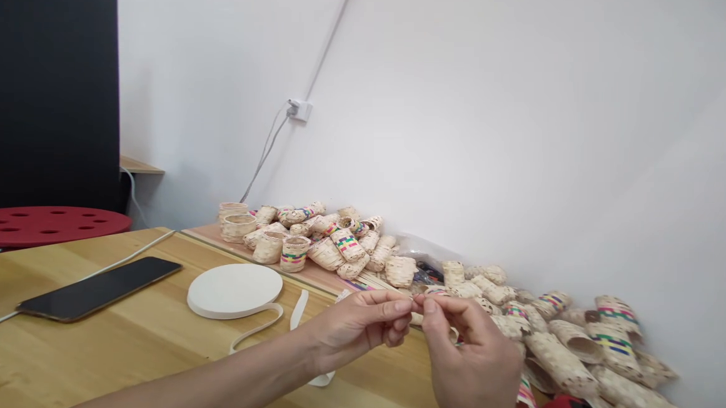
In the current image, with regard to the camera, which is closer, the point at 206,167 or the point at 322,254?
the point at 322,254

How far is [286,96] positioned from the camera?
79.2 centimetres

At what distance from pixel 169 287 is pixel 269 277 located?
0.171 meters

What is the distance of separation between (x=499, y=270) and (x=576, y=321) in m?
0.221

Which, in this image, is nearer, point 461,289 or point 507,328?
point 507,328

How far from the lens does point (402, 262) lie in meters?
0.589

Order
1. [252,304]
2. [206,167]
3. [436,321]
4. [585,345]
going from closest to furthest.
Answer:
1. [436,321]
2. [252,304]
3. [585,345]
4. [206,167]

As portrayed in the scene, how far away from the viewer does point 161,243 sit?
515mm

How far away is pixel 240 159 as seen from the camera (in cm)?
95.3

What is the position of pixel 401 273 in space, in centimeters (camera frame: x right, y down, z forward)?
(11.6, 27.7, 57.8)

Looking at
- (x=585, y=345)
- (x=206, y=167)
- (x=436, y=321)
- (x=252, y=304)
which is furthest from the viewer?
(x=206, y=167)

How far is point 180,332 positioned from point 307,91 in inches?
38.01

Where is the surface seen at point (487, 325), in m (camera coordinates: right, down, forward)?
(0.100, 0.130, 0.149)

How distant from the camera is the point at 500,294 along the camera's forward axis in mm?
546

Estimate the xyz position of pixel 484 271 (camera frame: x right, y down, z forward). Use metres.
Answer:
(0.427, 0.314, 0.659)

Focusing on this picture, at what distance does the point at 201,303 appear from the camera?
1.151 feet

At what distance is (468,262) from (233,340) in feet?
2.496

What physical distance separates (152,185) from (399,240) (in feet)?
4.350

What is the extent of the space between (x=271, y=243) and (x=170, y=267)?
197mm

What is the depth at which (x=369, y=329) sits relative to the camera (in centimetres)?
21.8

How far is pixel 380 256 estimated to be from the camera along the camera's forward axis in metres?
0.649

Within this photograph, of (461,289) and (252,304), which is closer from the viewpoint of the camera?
(252,304)

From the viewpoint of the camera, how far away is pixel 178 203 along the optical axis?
3.530 feet
